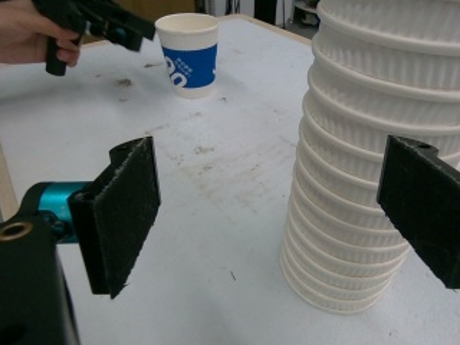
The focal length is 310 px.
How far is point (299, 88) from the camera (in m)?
0.455
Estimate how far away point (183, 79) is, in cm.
40.7
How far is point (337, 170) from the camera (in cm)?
13.8
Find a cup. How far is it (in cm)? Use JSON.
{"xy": [184, 59], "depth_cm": 38.6}
